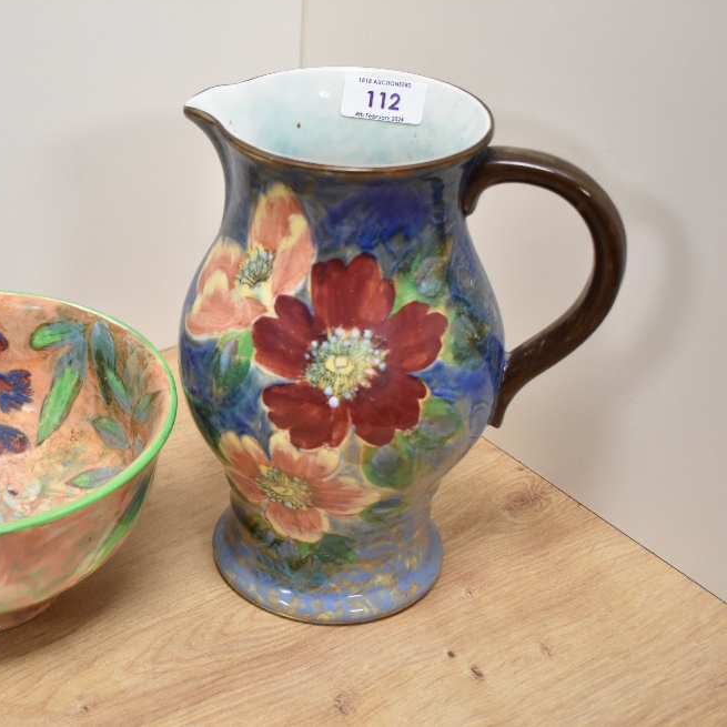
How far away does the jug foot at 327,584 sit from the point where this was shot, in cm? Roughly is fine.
Roughly 73 centimetres.
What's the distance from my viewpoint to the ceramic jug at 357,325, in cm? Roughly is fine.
About 66 centimetres.
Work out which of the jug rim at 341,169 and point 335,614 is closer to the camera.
It looks like the jug rim at 341,169 is nearer.
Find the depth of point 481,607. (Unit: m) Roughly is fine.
It's roughly 0.74 metres from the lens.
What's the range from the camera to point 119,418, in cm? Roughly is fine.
80 centimetres, roughly.
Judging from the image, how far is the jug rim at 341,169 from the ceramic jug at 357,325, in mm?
Around 68 millimetres, point to point.
